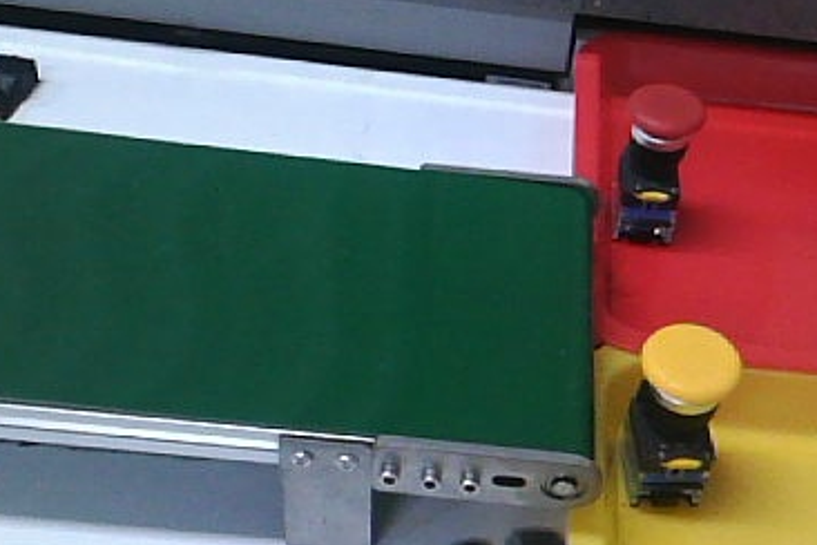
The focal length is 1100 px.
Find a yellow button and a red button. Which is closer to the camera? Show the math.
Yellow button: at (690, 360), depth ≈ 40.9 cm
Red button: at (666, 112), depth ≈ 51.8 cm
Depths: 40.9 < 51.8
Closer to the camera: yellow button
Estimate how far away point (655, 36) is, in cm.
63.2
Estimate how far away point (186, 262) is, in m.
0.431
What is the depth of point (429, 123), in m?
0.627
